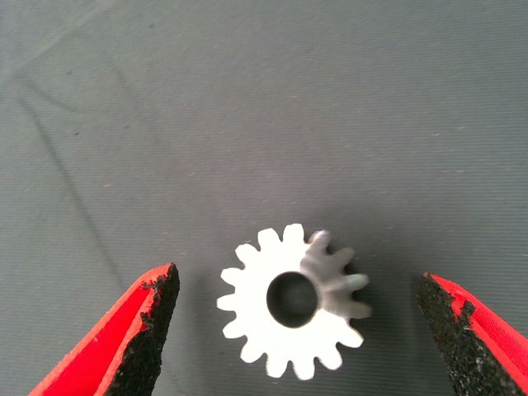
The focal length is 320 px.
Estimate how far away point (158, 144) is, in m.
0.128
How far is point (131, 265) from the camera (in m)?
0.120
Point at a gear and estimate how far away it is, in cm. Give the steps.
Position in the image: (307, 341)
Edges: (283, 237), (308, 379)
Span in pixels = sqrt((308 - 283)^2 + (379 - 237)^2) = 144 px
Actual span: about 3.7 cm
Distance from the camera = focal length * actual span / span in pixels = 320 * 3.7 / 144 = 8.2 cm
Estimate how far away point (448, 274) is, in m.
0.104
